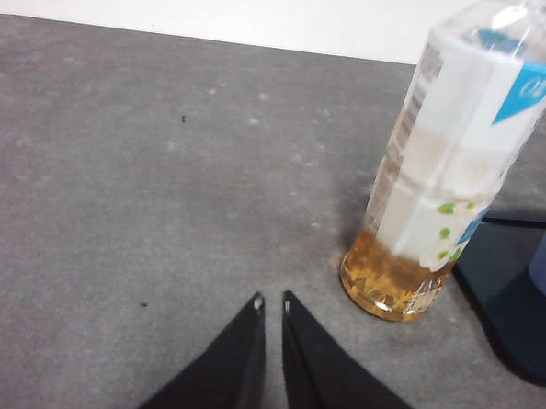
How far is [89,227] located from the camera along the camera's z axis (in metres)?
0.299

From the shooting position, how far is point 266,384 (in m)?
0.226

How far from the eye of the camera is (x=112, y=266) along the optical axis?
27.5 cm

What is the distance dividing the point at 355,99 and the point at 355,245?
13.53 inches

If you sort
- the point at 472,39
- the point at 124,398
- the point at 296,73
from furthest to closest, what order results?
1. the point at 296,73
2. the point at 124,398
3. the point at 472,39

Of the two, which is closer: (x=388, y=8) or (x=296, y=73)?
(x=296, y=73)

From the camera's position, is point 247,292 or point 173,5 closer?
point 247,292

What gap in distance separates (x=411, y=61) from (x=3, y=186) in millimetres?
643

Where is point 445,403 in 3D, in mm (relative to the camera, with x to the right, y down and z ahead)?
(95, 111, 232)

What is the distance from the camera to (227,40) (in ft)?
2.205

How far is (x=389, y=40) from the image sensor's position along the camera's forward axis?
69.6 cm

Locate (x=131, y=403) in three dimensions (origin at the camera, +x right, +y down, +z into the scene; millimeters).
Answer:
(-70, 98, 208)

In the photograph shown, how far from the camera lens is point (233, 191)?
359 millimetres

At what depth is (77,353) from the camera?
0.224 meters

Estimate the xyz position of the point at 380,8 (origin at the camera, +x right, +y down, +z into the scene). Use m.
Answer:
(0.168, -0.308, 0.660)

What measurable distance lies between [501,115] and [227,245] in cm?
19.4

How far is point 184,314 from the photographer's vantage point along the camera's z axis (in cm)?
25.3

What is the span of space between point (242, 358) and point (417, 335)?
0.213 meters

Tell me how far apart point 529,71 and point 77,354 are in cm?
25.2

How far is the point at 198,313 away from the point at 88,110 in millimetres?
279

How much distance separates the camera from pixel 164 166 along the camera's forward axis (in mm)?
372

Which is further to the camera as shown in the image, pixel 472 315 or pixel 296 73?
pixel 296 73

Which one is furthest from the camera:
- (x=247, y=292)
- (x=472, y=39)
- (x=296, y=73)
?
(x=296, y=73)
